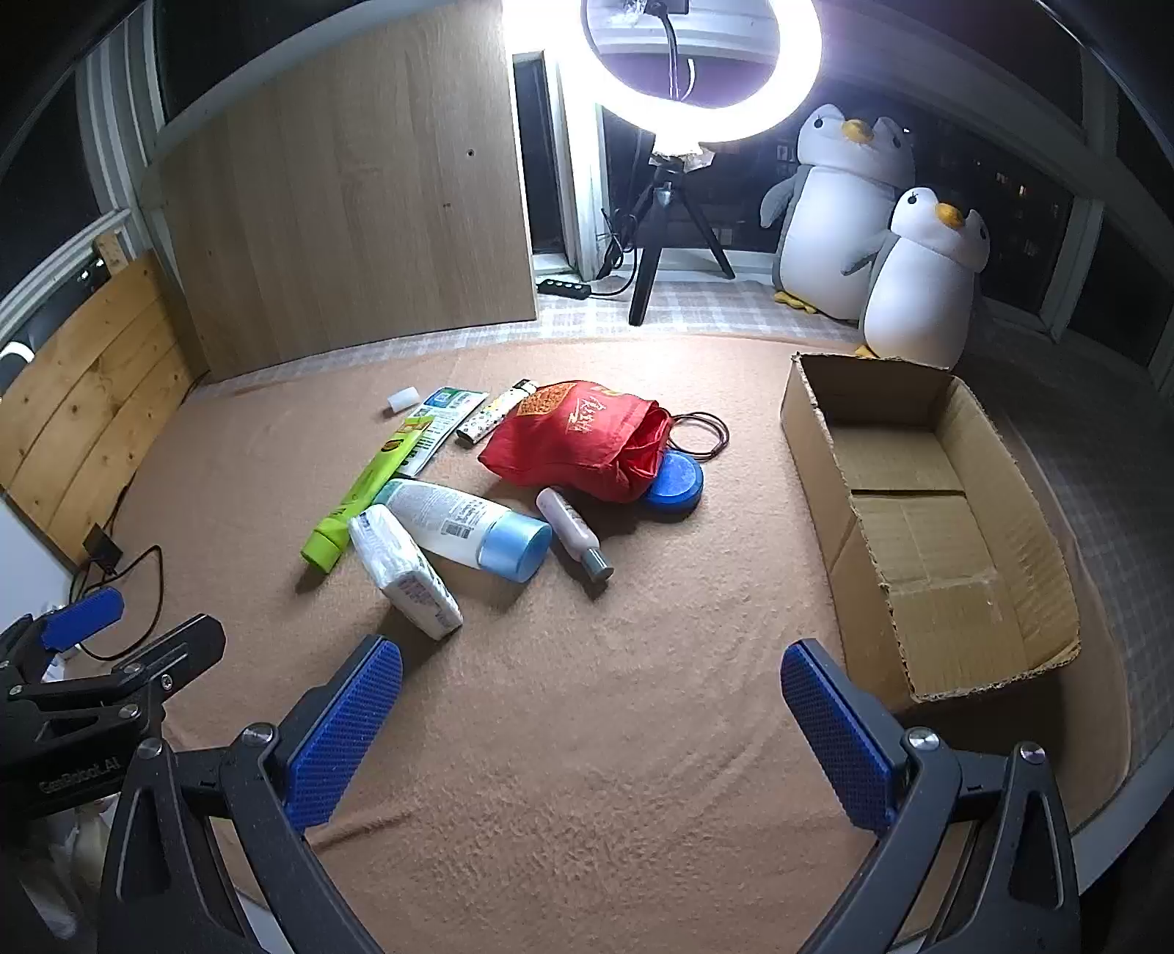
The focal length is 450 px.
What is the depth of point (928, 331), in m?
0.317
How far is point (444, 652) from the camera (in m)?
0.255
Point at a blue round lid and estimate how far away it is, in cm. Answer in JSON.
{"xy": [674, 480], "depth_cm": 30.1}
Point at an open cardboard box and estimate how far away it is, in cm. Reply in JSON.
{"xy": [933, 529], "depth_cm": 26.7}
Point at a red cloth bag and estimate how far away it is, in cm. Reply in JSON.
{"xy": [581, 439], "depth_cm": 28.5}
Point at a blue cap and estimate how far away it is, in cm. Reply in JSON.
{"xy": [519, 548], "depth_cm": 26.1}
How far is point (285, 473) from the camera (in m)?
0.368
